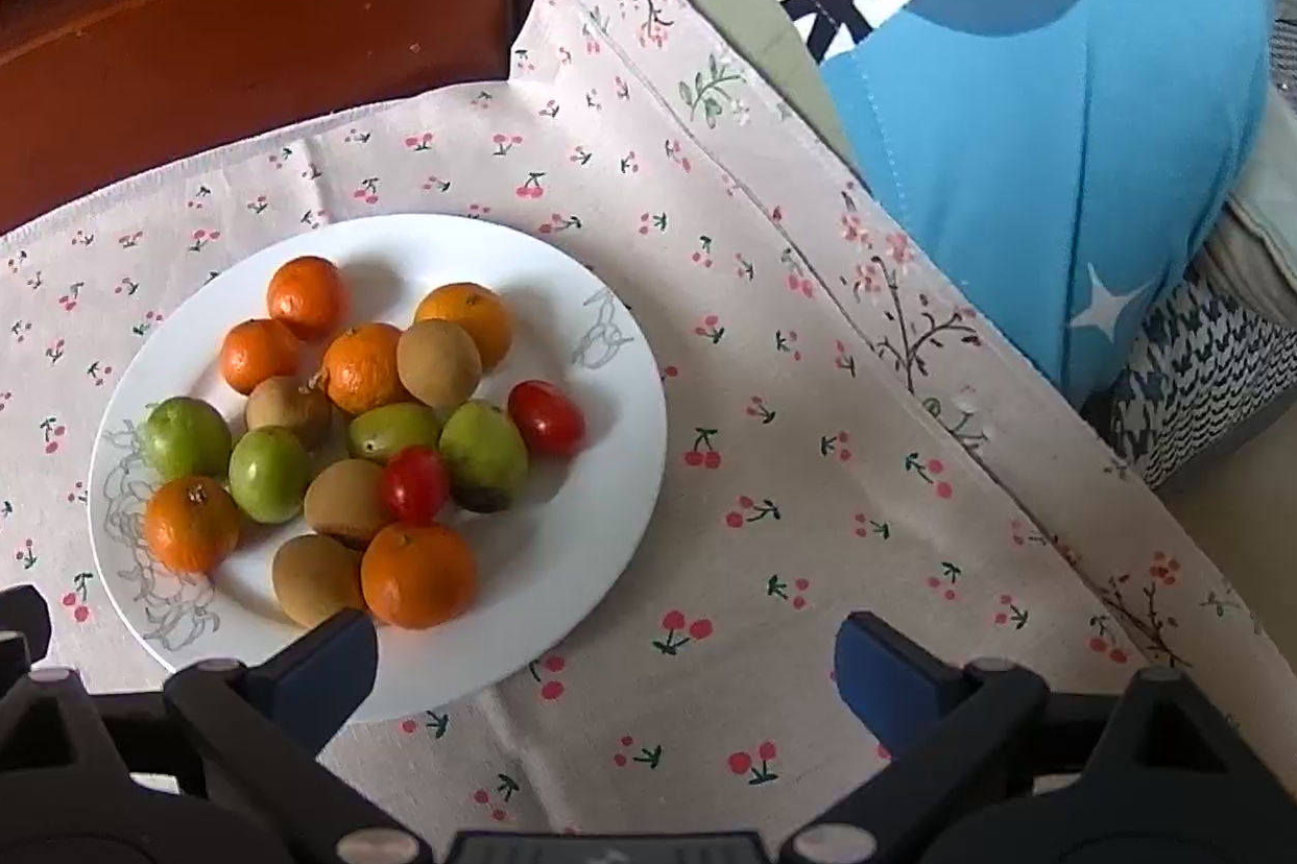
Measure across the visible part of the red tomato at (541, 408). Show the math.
Physical span: about 2.8 cm
Opposite edges: (525, 381), (569, 454)
Span in pixels = sqrt((569 - 525)^2 + (454 - 381)^2) = 85 px
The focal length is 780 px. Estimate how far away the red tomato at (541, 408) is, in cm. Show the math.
Depth = focal length * physical span / span in pixels = 780 * 2.8 / 85 = 25.7 cm
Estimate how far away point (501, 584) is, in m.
0.224
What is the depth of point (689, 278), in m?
0.306
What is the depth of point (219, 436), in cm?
23.1
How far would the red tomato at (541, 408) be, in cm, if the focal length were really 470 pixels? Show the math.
Depth = focal length * physical span / span in pixels = 470 * 2.8 / 85 = 15.5 cm
